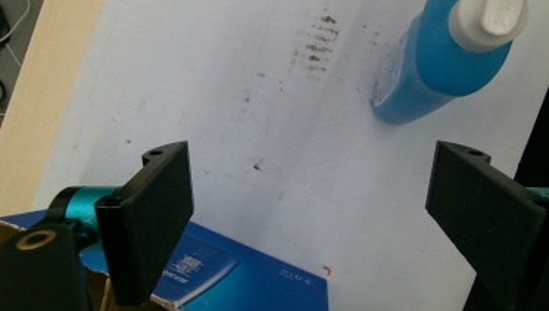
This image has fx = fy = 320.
Operator: What distance is there between the bottle at <434, 49> and the point at <217, 114>, in millimetres? Return JSON.
Robot: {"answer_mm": 241}
Operator: Between the point at <496, 279> and the bottle at <434, 49>, which is further from where the shot was taken? Return JSON.
Robot: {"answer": "bottle at <434, 49>"}
Operator: 500 millimetres — is the point at <217, 114> closer than that to the camera? Return JSON.
Robot: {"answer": true}
Operator: The point at <90, 37> is how far from the point at <277, 103>, in millimetres? Return JSON.
Robot: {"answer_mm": 240}
Operator: What distance is the point at <90, 37> from the camera at, in millimetres? Return JSON.
Robot: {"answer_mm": 383}
